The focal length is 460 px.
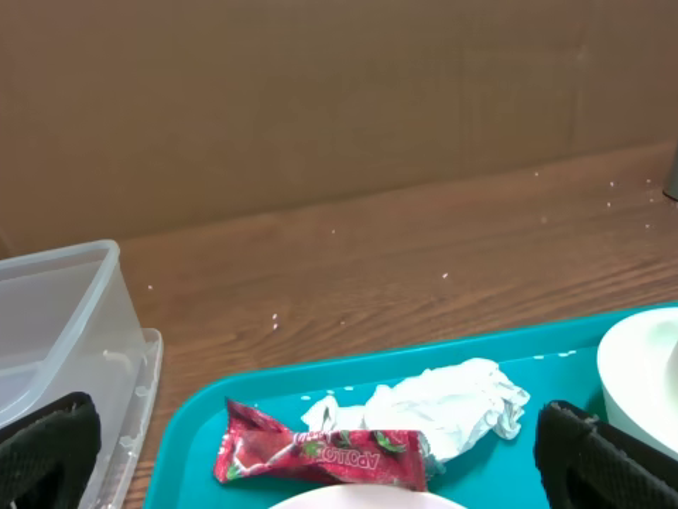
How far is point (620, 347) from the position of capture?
0.262 meters

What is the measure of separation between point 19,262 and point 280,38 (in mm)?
373

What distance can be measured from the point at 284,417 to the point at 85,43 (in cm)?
50.2

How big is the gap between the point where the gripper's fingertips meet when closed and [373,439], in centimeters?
13.9

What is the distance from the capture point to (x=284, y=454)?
248mm

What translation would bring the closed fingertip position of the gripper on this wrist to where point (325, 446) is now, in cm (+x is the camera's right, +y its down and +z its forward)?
(-0.2, 6.5, 14.2)

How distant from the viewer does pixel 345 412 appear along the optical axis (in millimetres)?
269

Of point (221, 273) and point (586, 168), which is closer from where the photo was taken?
point (221, 273)

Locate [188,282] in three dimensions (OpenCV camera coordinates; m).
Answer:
(-0.164, 0.030, 0.492)

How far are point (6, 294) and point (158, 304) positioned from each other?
13.3cm

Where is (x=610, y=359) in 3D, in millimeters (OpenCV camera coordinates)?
(147, 57, 253)

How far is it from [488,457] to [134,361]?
0.880 ft

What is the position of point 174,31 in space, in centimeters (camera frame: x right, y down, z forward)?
(-19.5, -26.3, 53.2)

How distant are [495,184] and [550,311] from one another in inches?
9.89

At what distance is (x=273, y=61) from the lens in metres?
0.555

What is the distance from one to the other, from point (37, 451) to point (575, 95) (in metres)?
0.672

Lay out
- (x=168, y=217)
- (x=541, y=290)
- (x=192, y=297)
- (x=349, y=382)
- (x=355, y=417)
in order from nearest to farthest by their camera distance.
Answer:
1. (x=355, y=417)
2. (x=349, y=382)
3. (x=541, y=290)
4. (x=192, y=297)
5. (x=168, y=217)

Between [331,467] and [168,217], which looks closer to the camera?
[331,467]

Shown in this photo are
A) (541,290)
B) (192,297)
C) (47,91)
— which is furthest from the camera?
(47,91)

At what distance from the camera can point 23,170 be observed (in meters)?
0.605

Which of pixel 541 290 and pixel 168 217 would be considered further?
pixel 168 217

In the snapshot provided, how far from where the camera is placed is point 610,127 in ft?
2.027

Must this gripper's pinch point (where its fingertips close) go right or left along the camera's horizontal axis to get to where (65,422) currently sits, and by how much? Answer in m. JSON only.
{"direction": "left", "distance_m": 0.045}

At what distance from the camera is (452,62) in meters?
0.568

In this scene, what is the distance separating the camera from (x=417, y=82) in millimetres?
577

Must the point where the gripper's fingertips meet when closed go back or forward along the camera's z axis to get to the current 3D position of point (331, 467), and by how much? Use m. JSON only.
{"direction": "forward", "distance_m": 0.140}

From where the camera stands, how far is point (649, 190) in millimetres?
509
